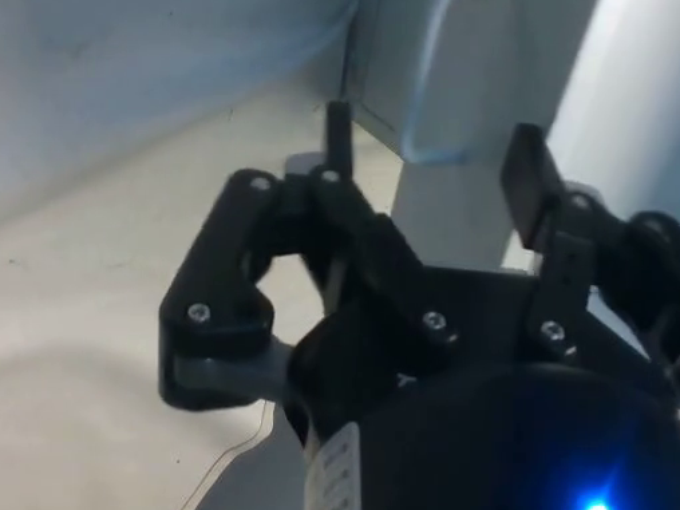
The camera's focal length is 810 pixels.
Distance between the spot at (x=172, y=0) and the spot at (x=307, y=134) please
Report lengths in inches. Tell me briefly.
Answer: I get 6.4 inches.
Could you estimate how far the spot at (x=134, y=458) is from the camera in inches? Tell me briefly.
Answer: About 27.9 inches.
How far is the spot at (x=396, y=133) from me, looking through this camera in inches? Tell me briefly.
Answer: Looks like 22.6 inches.
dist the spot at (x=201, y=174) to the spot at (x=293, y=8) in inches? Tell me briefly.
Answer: My estimate is 5.0 inches.
